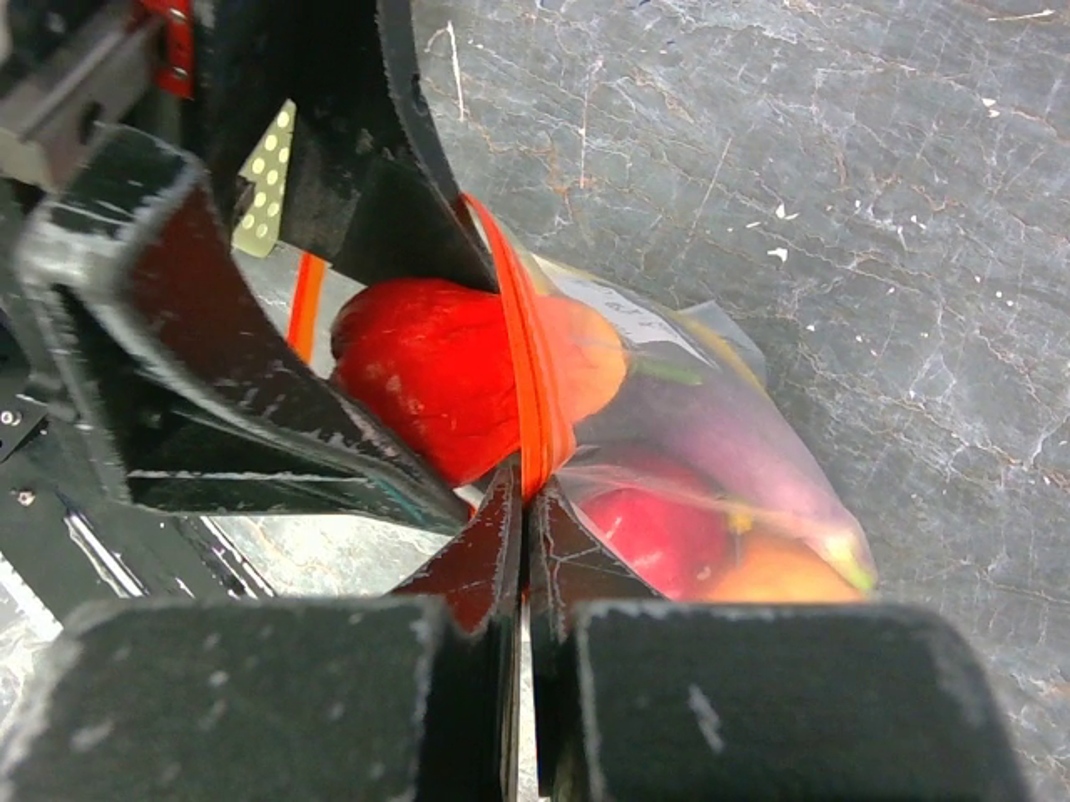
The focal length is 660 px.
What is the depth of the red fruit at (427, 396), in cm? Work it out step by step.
Physical size: about 5.1 cm
Edges: (409, 279), (439, 471)
Size in the image = sqrt((439 - 409)^2 + (471 - 279)^2) = 194 px
Depth = focal length * physical size / size in the image = 660 * 5.1 / 194 = 17.4 cm
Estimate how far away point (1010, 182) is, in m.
0.36
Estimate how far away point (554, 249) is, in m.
0.39
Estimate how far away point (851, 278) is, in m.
0.36
